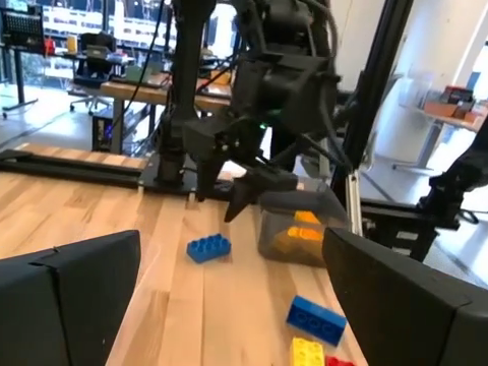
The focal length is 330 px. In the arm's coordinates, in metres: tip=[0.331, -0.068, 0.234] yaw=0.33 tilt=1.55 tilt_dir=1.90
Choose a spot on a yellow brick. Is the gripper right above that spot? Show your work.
Yellow brick: pixel (310, 350)
Spot straight below the gripper: below the picture
Gap right in the picture ≈ 0.143 m
Gap up in the picture ≈ 0.170 m
Picture right, in the arm's axes = (cos(yaw), sin(yaw)) = (cos(0.33), sin(0.33)) = (0.946, 0.324)
Picture up, in the arm's axes = (-sin(yaw), cos(yaw)) = (-0.324, 0.946)
Move = gap right * picture right + gap up * picture up = 0.143 * (0.946, 0.324) + 0.170 * (-0.324, 0.946) = (0.080, 0.207) m
Goal = tip + move = (0.331, -0.068) + (0.080, 0.207) = (0.411, 0.139) m
Length of the move = sqrt(0.080^2 + 0.207^2) = 0.222 m
Lined up (within 0.02 m)? 0.222 >= 0.02, so no
